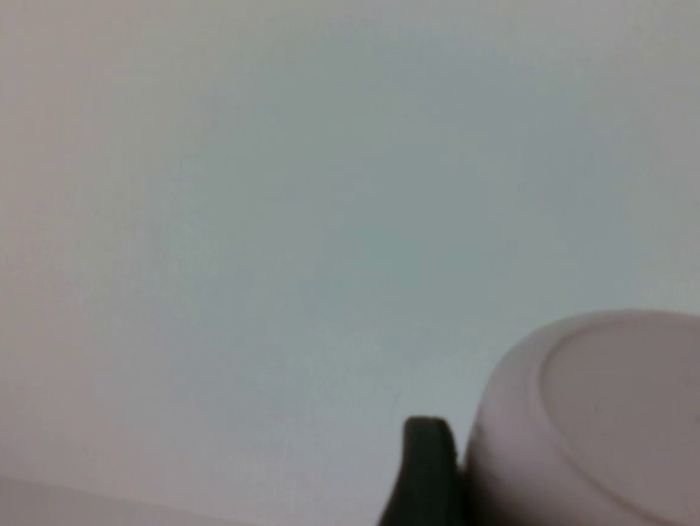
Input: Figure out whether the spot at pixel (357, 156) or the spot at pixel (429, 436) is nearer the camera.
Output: the spot at pixel (429, 436)
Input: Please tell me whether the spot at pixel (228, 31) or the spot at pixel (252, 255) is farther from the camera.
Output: the spot at pixel (252, 255)
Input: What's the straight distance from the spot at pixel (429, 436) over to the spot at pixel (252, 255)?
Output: ~492mm
